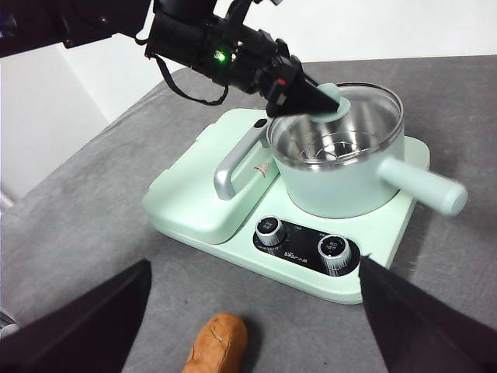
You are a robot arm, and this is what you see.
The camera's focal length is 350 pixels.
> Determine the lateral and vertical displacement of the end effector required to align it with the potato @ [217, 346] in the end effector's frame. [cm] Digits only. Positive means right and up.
-3.9, -21.6
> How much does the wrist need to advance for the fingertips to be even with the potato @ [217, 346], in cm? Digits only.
17.5
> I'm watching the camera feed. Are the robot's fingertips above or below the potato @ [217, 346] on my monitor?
above
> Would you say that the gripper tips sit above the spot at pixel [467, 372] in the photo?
yes
